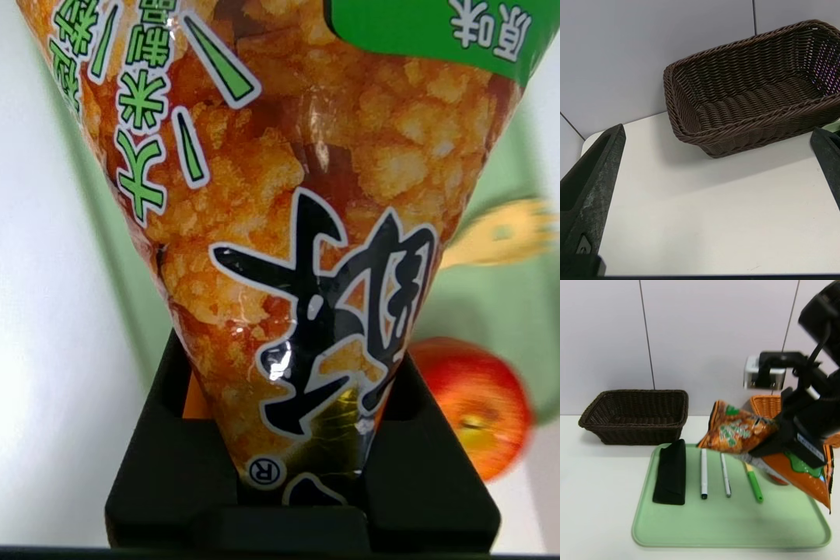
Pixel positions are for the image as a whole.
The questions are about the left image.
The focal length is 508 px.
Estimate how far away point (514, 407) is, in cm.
27.2
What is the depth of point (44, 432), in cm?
30.5
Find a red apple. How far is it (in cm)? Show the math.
Position in the image: (476, 404)
Edge pixels: (446, 337), (517, 459)
Size in pixels = √((517 − 446)² + (459 − 337)²) = 141 px
Actual size ≈ 7.4 cm
Distance from the camera = focal length × actual size / size in pixels = 508 × 7.4 / 141 = 26.7 cm
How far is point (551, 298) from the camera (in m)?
0.345
